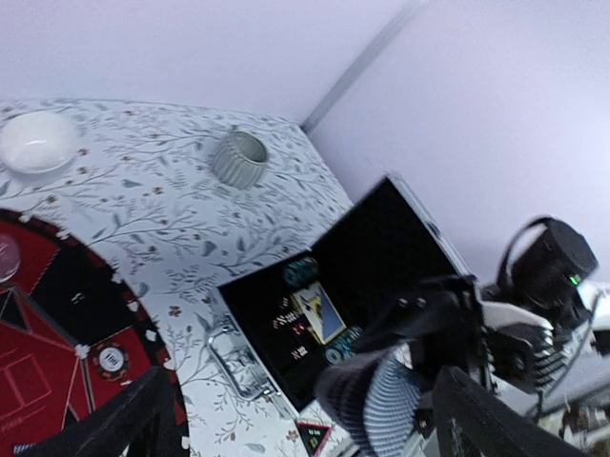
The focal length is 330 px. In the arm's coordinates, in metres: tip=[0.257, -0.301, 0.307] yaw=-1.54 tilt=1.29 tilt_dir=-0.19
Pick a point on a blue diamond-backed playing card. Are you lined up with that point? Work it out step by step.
Blue diamond-backed playing card: pixel (312, 300)
Spot straight below the gripper: (135, 431)
Error right in the picture ≈ 0.212 m
Error up in the picture ≈ 0.238 m
Picture right, in the arm's axes = (cos(yaw), sin(yaw)) = (cos(-1.54), sin(-1.54)) = (0.031, -1.000)
Picture up, in the arm's axes = (-sin(yaw), cos(yaw)) = (1.000, 0.031)
Move = error right * picture right + error up * picture up = 0.212 * (0.031, -1.000) + 0.238 * (1.000, 0.031) = (0.245, -0.205) m
Target = tip + move = (0.257, -0.301) + (0.245, -0.205) = (0.502, -0.506) m
Length of the move = sqrt(0.245^2 + (-0.205)^2) = 0.319 m
Lined up (within 0.02 m)? 0.319 >= 0.02, so no
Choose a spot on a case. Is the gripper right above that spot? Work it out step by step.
Case: pixel (386, 245)
Spot straight below the gripper: (135, 431)
Error right in the picture ≈ 0.247 m
Error up in the picture ≈ 0.276 m
Picture right, in the arm's axes = (cos(yaw), sin(yaw)) = (cos(-1.54), sin(-1.54)) = (0.031, -1.000)
Picture up, in the arm's axes = (-sin(yaw), cos(yaw)) = (1.000, 0.031)
Move = error right * picture right + error up * picture up = 0.247 * (0.031, -1.000) + 0.276 * (1.000, 0.031) = (0.284, -0.238) m
Target = tip + move = (0.257, -0.301) + (0.284, -0.238) = (0.541, -0.539) m
Length of the move = sqrt(0.284^2 + (-0.238)^2) = 0.371 m
Lined up (within 0.02 m)? 0.371 >= 0.02, so no
